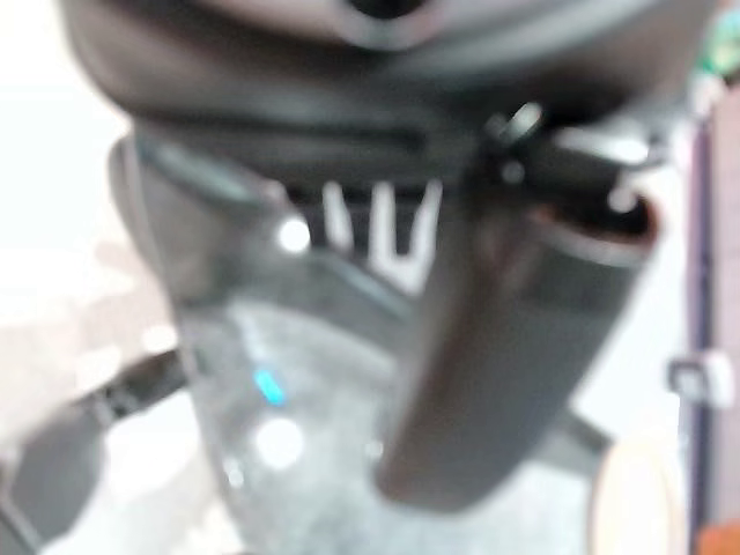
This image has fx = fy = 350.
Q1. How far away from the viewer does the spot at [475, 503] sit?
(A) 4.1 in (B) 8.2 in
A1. A

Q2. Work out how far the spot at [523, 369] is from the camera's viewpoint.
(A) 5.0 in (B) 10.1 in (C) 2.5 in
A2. C

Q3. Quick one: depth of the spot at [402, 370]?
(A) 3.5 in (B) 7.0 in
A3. A

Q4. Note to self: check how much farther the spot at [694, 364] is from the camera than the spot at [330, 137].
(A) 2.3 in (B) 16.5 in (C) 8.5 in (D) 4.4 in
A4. B

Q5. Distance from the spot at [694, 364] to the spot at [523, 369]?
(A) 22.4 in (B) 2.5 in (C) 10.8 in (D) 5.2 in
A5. A

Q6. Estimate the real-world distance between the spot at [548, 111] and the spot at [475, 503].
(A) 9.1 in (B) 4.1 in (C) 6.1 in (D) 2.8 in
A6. B

